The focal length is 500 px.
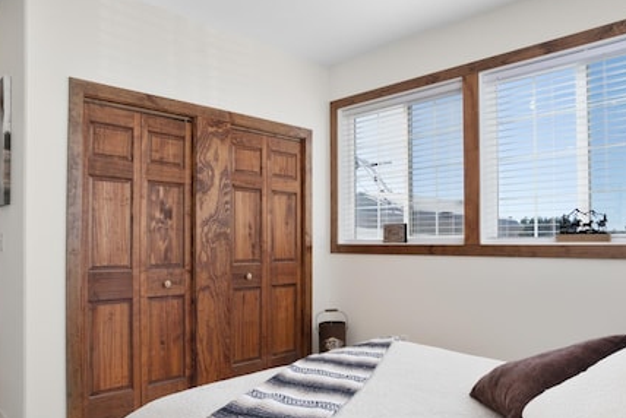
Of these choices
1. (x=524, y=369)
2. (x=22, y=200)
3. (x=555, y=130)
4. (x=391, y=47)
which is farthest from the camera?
(x=391, y=47)

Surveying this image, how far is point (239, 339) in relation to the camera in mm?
3704

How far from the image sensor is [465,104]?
11.6 feet

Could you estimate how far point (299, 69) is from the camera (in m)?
4.27

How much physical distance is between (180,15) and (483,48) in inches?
81.0

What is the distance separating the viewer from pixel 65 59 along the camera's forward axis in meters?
2.93

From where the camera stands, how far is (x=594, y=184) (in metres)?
3.04

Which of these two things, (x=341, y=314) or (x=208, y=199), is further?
(x=341, y=314)

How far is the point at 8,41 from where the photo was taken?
302 centimetres

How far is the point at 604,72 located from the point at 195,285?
2912mm

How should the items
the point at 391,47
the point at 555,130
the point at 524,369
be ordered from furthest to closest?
the point at 391,47 → the point at 555,130 → the point at 524,369

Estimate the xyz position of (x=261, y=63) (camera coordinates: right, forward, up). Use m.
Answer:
(-0.41, 3.99, 1.12)

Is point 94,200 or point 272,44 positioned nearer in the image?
point 94,200

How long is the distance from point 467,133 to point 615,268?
127 centimetres

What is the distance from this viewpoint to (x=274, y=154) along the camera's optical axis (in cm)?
409

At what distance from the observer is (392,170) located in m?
4.13

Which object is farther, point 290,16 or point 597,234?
point 290,16

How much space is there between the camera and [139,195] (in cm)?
323

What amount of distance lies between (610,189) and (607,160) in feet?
0.57

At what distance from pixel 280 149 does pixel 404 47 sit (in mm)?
1236

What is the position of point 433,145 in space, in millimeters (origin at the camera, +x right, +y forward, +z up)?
(911, 3848, 474)

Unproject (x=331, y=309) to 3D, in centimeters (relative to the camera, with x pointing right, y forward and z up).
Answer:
(16, 425, -86)

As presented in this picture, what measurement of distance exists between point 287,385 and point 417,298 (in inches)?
85.7
